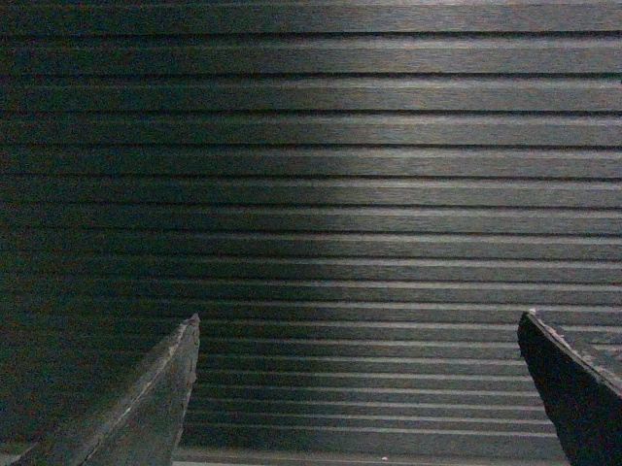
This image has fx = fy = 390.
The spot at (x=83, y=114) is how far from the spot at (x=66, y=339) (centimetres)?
About 21.5cm.
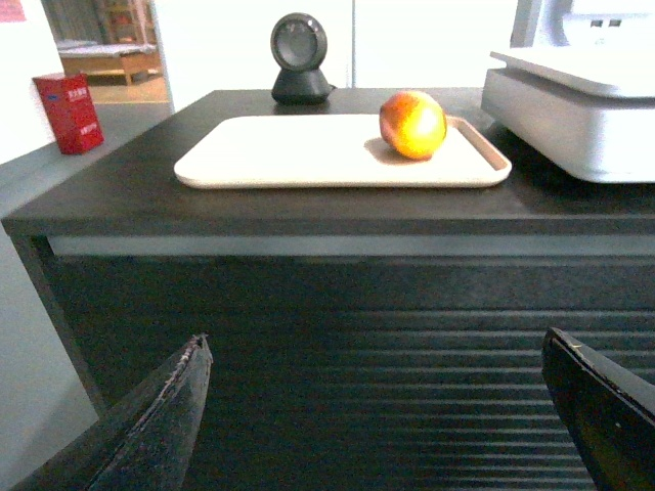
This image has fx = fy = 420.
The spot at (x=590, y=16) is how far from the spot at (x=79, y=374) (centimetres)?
About 74.8cm.
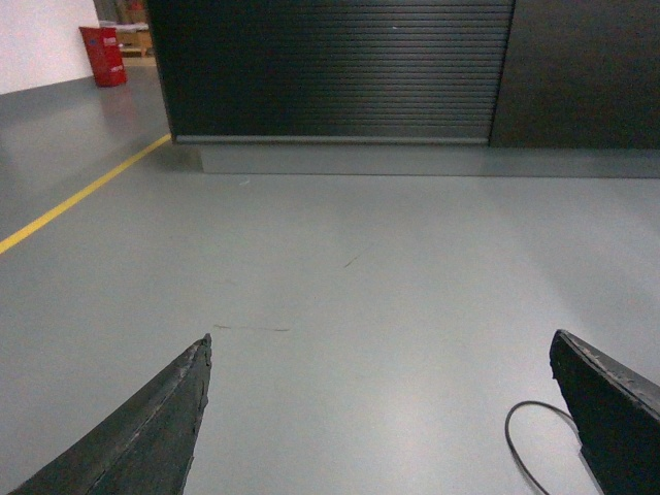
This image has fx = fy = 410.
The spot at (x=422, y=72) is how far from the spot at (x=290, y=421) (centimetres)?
About 136.2cm.
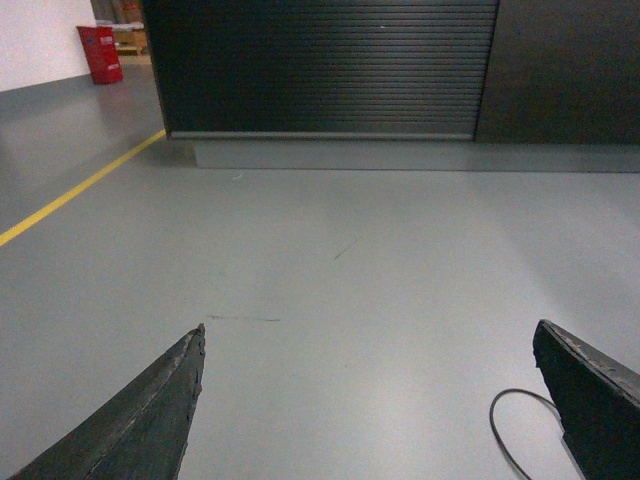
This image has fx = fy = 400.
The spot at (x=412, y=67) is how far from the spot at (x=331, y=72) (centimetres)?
About 32.0cm.
